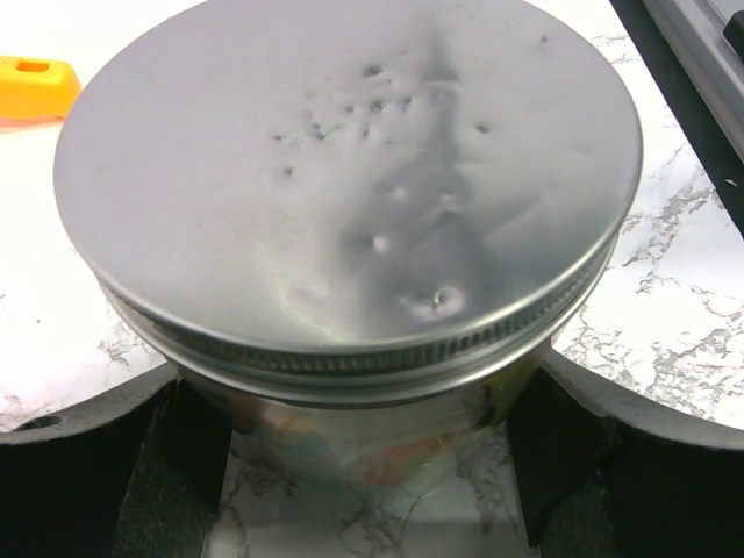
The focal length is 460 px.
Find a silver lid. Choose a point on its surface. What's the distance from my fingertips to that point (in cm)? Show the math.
Where the fingertips would meet: pixel (373, 338), depth ≈ 14.9 cm
Silver lid: pixel (310, 191), depth ≈ 5.7 cm
Forward = object depth − fingertip depth = 5.7 − 14.9 = -9.2 cm
Right of the fingertips ≈ -0.7 cm
Down from the fingertips ≈ -3.0 cm
Distance = √(forward² + right² + down²) = √((-9.2)² + (-0.7)² + (-3.0)²) = 9.7 cm
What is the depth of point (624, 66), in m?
0.241
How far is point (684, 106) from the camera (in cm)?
24.2
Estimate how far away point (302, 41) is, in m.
0.074
